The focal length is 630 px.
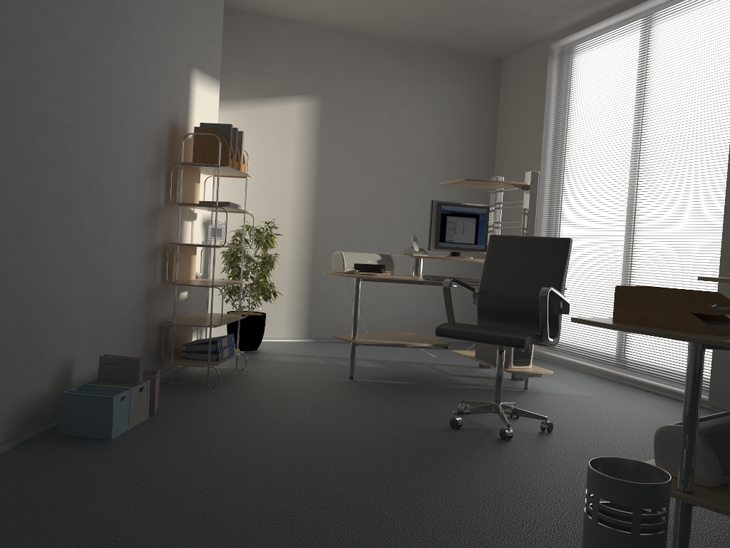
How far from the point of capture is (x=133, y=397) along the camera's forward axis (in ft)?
9.86

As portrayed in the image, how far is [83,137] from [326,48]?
3432 millimetres

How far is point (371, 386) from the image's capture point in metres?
4.24

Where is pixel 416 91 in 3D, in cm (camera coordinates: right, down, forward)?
(52, -183, 634)

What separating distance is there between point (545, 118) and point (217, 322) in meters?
3.70

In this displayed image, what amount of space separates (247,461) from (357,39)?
4.61 m

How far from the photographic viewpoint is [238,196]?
5773 mm

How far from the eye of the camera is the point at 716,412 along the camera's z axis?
4079mm

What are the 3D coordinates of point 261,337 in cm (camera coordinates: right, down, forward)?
(-88, 53, 535)

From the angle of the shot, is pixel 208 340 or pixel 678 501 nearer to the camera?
pixel 678 501

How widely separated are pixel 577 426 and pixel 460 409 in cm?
65

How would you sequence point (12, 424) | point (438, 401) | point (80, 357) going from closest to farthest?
1. point (12, 424)
2. point (80, 357)
3. point (438, 401)

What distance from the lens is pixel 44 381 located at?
2.87 metres

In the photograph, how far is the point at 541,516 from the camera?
2.26 m

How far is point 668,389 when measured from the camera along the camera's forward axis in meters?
4.49

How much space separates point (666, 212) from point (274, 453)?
3.58 metres

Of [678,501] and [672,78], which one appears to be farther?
[672,78]

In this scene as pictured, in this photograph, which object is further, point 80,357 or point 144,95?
point 144,95

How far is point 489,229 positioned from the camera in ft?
15.9

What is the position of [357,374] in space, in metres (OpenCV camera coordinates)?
(-0.05, 0.73, 4.59)

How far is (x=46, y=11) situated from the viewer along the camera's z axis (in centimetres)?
271

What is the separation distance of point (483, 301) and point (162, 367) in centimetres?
212

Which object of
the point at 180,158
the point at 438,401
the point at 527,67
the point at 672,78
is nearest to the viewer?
the point at 438,401
